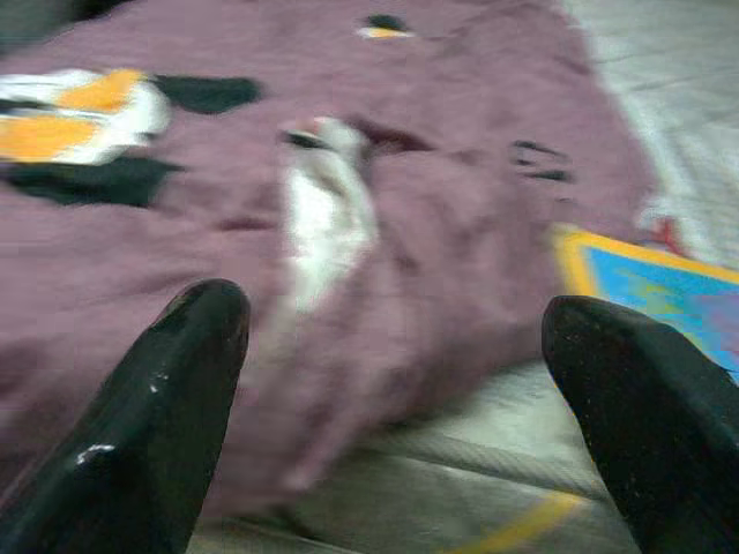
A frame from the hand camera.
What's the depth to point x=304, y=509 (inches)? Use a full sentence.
Along the camera's viewing axis, point x=304, y=509 is 9.1 in out.
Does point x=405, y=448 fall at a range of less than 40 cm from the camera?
Yes.
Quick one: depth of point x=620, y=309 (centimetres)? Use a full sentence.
The z-distance from the camera to point x=620, y=309 is 8.4 cm.
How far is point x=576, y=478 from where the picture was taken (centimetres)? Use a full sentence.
The estimated depth of point x=576, y=478 from the camera is 21.3 cm.
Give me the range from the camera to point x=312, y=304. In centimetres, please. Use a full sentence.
The z-distance from the camera to point x=312, y=304 is 18.1 cm.
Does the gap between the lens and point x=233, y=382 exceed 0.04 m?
Yes.
